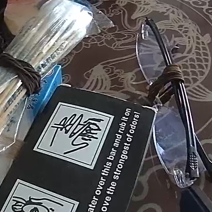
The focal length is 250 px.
Of point (81, 105) and the black box located at (66, 190), is the latter farther from the camera? (Y/N)
N
What's the distance from my viewpoint to point (188, 46)?
That's 8.3 inches.
What depth would a depth sensor at the camera report for point (195, 21)?
It's roughly 9.3 inches from the lens.
Which sits further from the lens, point (155, 136) or point (42, 193)?
I'd go with point (155, 136).
What's the distance to point (11, 124) from the camera position?
The camera is 4.6 inches from point (11, 124).
Check whether the distance from the camera to point (49, 90) is below 7 inches. (Y/N)
Y
